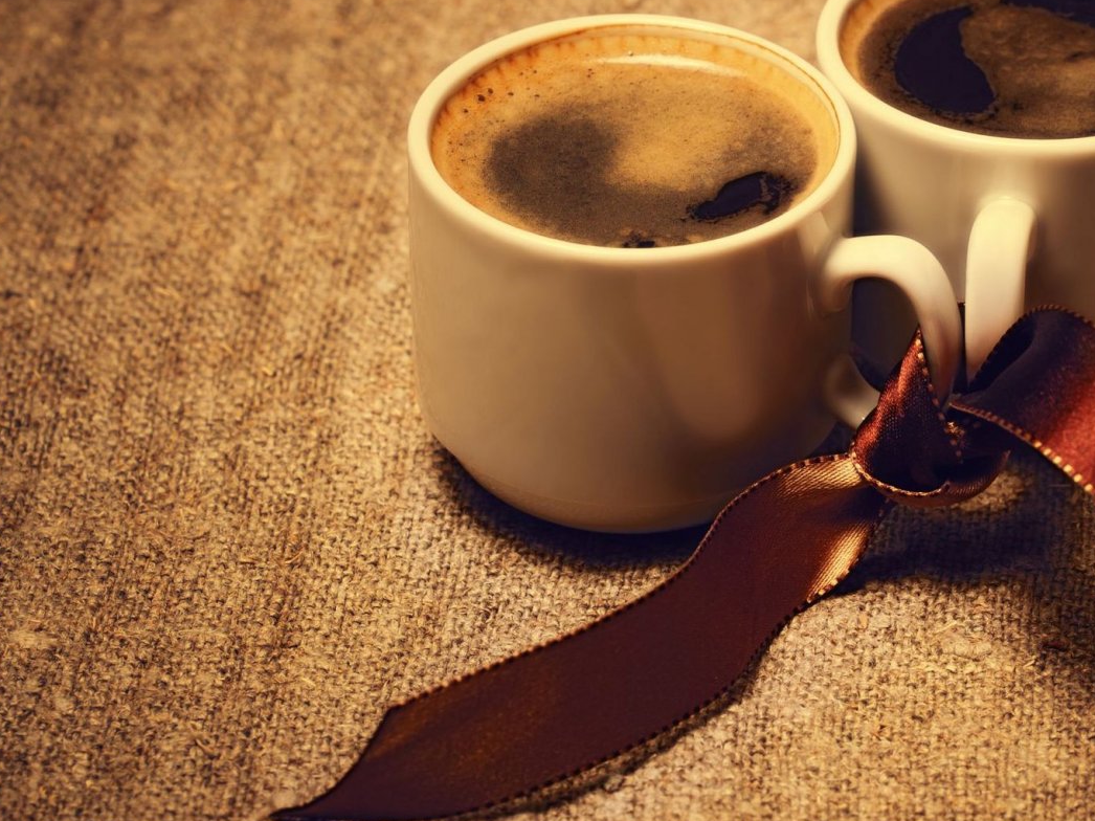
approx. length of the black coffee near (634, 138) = 5.9 cm.
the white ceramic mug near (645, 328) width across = 7.2 cm.
